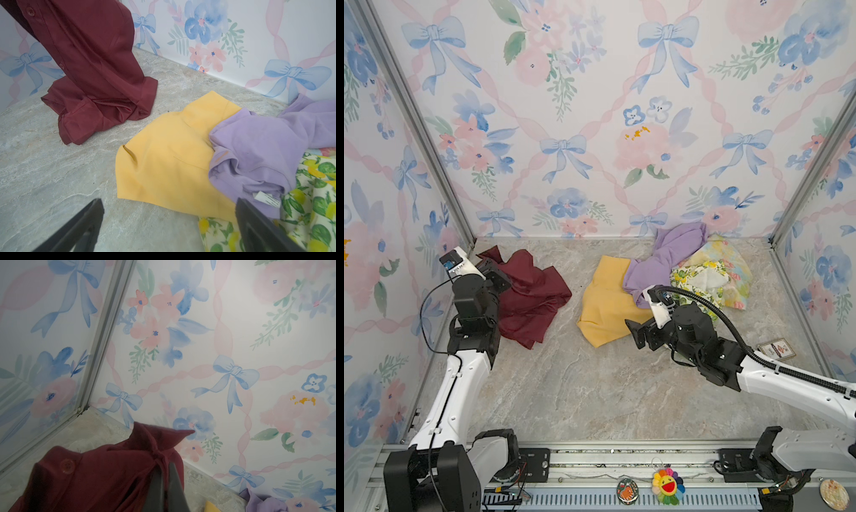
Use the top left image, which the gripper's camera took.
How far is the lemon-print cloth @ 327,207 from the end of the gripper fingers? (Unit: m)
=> 0.226 metres
